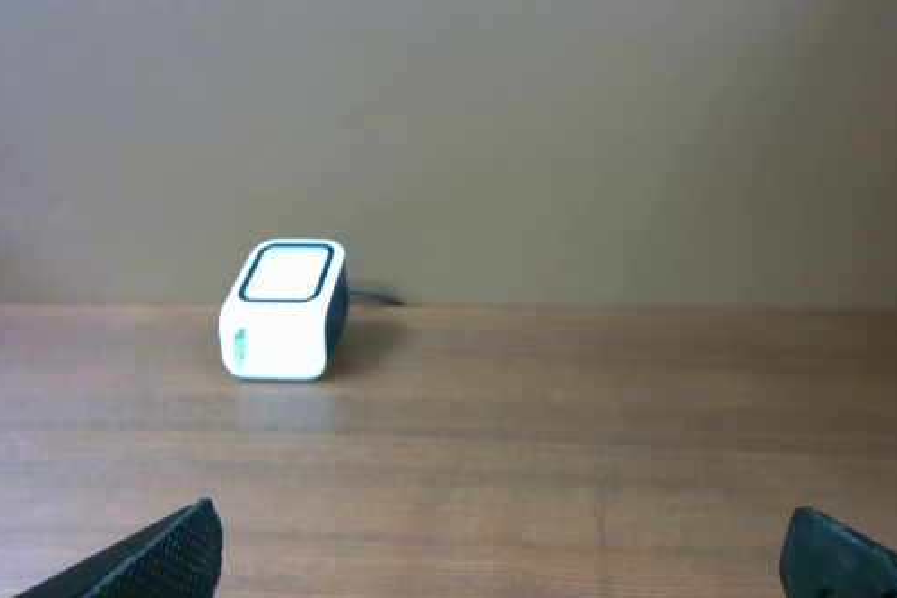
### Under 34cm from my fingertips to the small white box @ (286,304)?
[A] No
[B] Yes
A

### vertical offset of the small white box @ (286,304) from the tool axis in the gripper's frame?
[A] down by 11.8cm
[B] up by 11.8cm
A

